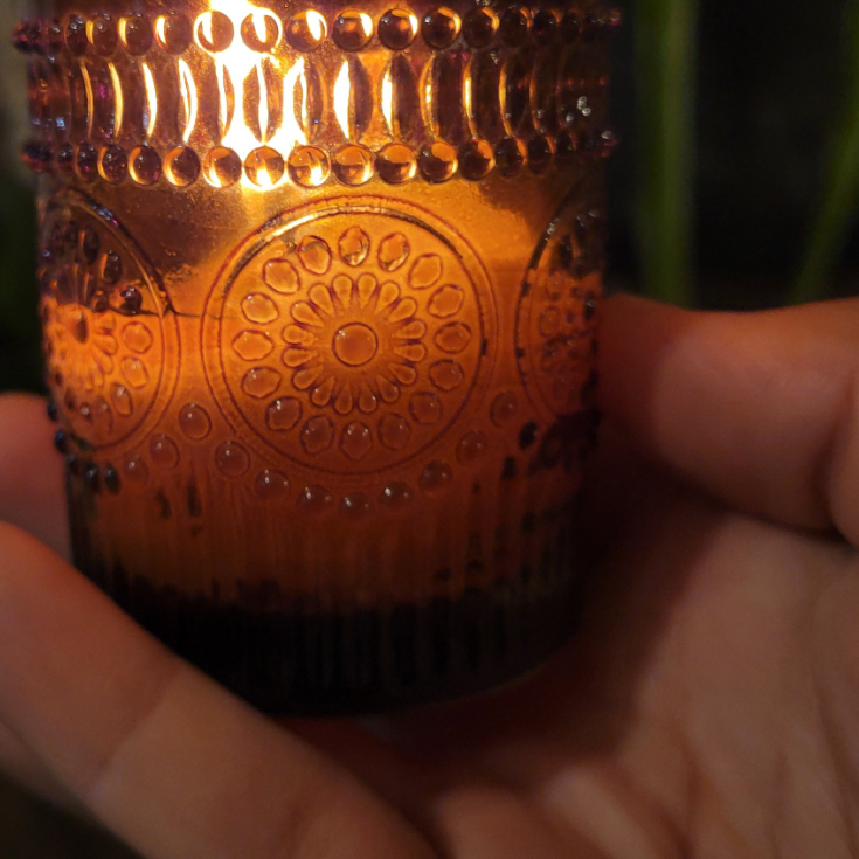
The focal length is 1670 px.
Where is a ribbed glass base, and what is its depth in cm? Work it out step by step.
Location: (358, 636)
Endpoints: (76, 565), (568, 636)
Size in the image = √((568 − 76)² + (636 − 565)²) = 497 px
Physical size ≈ 5.8 cm
Distance = focal length × physical size / size in the image = 1670 × 5.8 / 497 = 19.5 cm
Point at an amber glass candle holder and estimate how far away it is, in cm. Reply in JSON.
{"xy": [323, 305], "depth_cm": 18.3}
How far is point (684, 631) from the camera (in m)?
0.231
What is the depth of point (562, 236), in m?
0.194
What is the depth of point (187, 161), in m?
0.181
